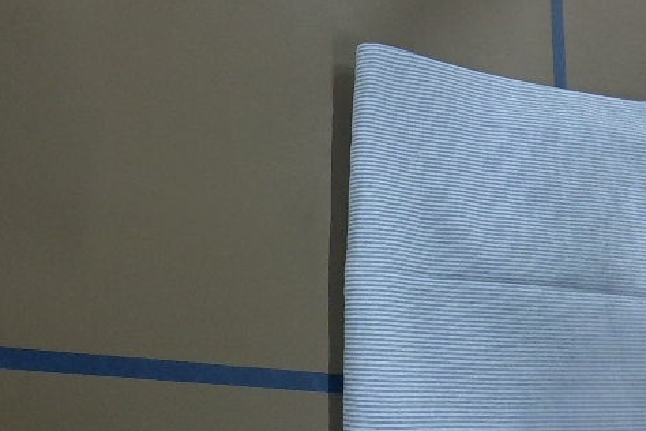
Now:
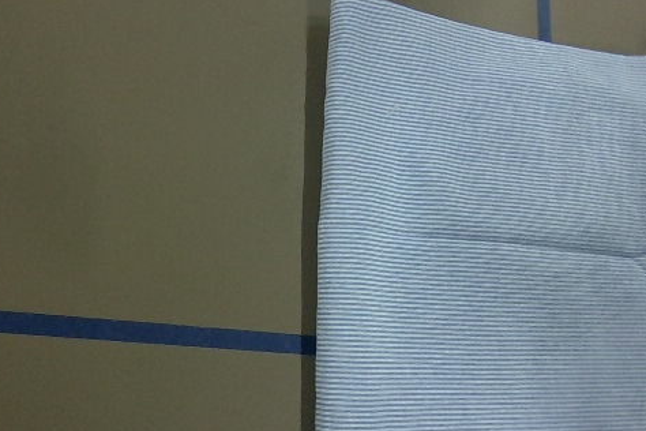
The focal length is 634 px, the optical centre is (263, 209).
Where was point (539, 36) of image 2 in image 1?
[554, 81]
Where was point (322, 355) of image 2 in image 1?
[349, 393]
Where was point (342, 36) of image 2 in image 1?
[367, 86]
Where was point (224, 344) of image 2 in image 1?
[256, 383]
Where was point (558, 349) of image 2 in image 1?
[575, 388]
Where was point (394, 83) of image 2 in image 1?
[416, 130]
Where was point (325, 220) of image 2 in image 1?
[351, 263]
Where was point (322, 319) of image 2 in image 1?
[349, 359]
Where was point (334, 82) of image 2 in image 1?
[360, 130]
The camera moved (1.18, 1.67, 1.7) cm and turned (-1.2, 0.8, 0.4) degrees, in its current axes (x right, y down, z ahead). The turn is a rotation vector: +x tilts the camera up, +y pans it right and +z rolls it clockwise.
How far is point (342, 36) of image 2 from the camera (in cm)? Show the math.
In image 1: (367, 86)
Lens distortion: small
Without the rotation = (367, 86) rotated by (1.2, -0.8, -0.4) degrees = (357, 72)
Disparity in y = 72 - 36 = 36 px
Pixels from centre = 72 - 209 = -137 px
Depth = (focal length · move down - pixels from centre · move ahead) / disparity = (634 · 1.67 - (-137) · 1.7) / 36 = (1058.78 - (-232.9)) / 36 = 1291.68 / 36 = 35.9 cm
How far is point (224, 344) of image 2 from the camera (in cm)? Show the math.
In image 1: (256, 383)
Lens distortion: small
Without the rotation = (256, 383) rotated by (1.2, -0.8, -0.4) degrees = (248, 369)
Disparity in y = 369 - 344 = 25 px
Pixels from centre = 369 - 209 = 160 px
Depth = (focal length · move down - pixels from centre · move ahead) / disparity = (634 · 1.67 - 160 · 1.7) / 25 = (1058.78 - 272) / 25 = 786.78 / 25 = 31.5 cm
